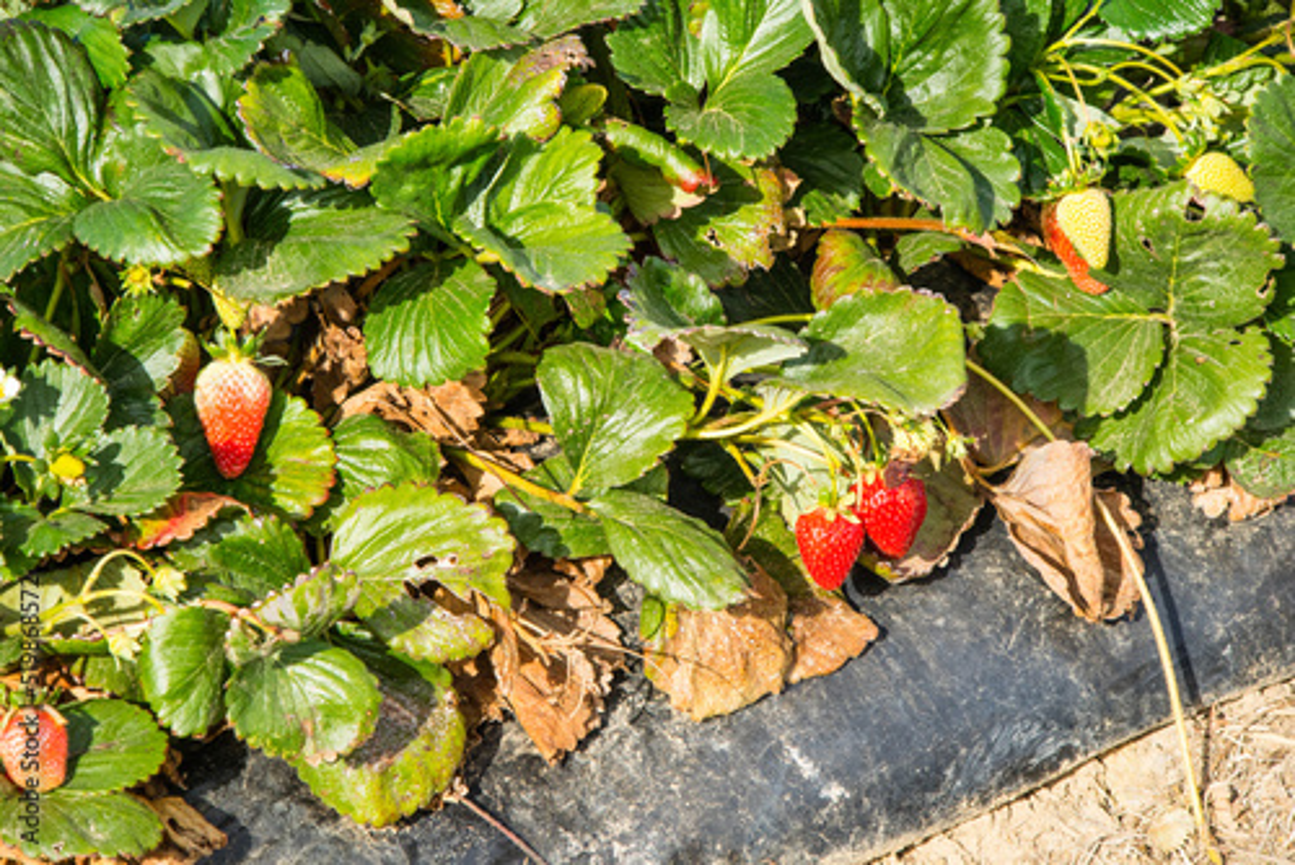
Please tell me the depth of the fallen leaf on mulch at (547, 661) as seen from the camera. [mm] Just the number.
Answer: 574
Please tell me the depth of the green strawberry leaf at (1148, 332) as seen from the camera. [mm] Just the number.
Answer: 629
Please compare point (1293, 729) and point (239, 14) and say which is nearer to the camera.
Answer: point (239, 14)
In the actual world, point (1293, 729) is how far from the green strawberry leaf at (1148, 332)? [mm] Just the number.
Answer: 179
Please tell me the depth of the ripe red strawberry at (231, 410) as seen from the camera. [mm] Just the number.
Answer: 539
